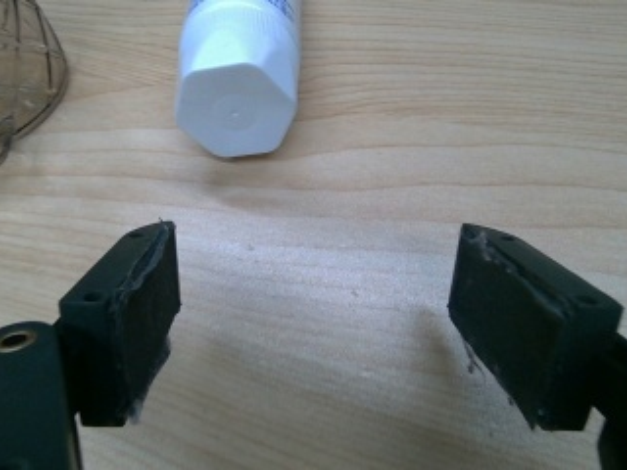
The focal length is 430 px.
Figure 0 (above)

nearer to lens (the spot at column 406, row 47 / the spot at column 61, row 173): The spot at column 61, row 173
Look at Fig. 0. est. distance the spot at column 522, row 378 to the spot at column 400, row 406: 3.9cm
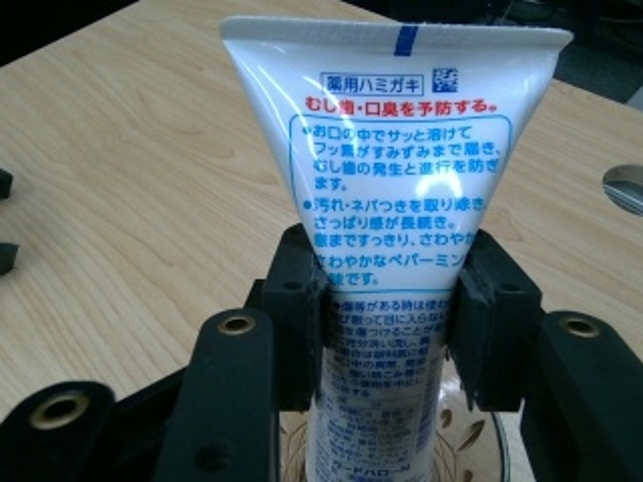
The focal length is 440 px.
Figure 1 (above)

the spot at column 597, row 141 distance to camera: 31.9cm
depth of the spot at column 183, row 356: 25.2cm
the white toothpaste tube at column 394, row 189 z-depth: 8.0cm
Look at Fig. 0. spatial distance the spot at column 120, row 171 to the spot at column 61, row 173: 2.2cm
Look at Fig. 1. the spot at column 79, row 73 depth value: 44.1cm
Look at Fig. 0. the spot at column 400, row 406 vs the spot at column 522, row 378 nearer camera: The spot at column 522, row 378
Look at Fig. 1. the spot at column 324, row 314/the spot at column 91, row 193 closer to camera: The spot at column 324, row 314
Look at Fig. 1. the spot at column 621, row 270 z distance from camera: 25.4cm
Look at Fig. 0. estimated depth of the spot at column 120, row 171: 14.3cm
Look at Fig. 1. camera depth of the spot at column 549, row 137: 32.6cm
